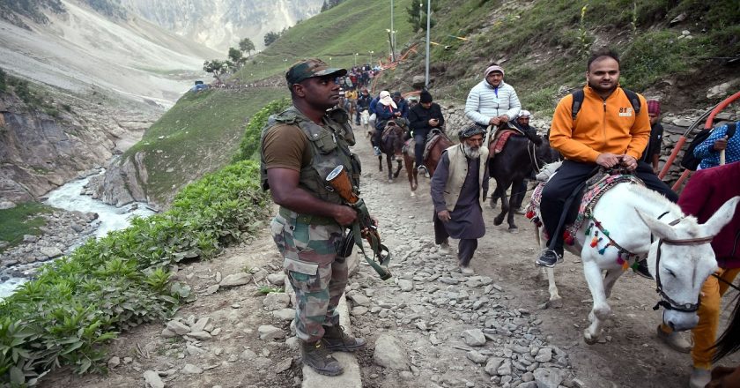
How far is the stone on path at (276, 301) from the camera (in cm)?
414.8
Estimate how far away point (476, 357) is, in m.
3.53
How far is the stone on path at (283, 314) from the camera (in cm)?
392.0
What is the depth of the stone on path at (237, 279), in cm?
463.7
